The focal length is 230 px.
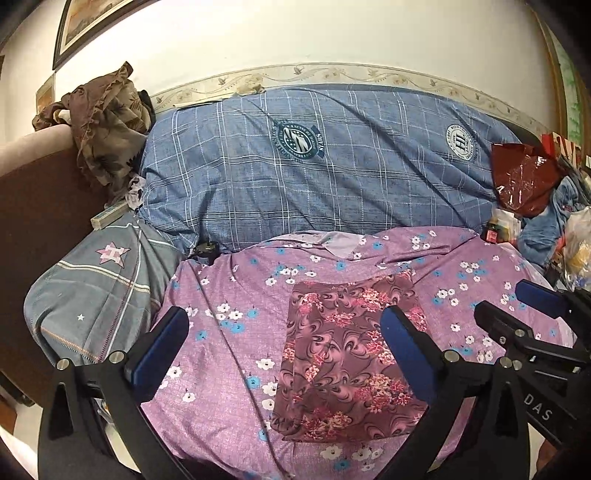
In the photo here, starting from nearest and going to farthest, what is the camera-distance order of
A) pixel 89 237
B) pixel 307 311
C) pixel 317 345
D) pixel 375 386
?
1. pixel 375 386
2. pixel 317 345
3. pixel 307 311
4. pixel 89 237

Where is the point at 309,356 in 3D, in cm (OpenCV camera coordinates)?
(3.6, 15.9, 28.4)

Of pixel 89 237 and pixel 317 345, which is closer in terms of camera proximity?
pixel 317 345

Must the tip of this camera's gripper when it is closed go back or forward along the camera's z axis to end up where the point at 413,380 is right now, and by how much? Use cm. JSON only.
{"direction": "back", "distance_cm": 6.4}

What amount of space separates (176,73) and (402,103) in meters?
0.895

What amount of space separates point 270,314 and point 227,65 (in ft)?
3.002

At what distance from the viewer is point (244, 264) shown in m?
0.567

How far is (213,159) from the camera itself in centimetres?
60.6

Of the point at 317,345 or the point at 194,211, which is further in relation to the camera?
the point at 194,211

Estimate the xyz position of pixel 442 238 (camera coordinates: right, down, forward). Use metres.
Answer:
(0.433, -0.008, 0.512)

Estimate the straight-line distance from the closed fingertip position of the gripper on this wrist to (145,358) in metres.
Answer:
0.084

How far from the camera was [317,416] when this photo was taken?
215 millimetres

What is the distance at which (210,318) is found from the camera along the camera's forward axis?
383 mm

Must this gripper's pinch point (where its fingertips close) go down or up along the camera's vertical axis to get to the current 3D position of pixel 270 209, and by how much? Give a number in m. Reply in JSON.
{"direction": "up", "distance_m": 0.119}

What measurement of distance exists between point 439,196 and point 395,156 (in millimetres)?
184

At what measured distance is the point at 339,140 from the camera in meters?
0.567

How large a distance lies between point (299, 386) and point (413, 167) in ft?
2.013

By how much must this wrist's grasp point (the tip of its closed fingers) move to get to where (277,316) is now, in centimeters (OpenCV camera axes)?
(-1.1, 10.1, 26.3)

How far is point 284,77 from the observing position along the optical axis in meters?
0.716

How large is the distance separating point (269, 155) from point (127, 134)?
0.496m

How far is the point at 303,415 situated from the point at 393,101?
31.34 inches

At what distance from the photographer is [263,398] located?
0.267 m

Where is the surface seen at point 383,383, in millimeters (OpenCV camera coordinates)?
(131, 187, 234)

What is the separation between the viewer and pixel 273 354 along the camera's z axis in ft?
1.082

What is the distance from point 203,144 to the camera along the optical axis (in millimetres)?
598

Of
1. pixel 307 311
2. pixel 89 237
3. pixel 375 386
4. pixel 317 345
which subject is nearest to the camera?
pixel 375 386

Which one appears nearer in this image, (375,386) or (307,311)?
(375,386)
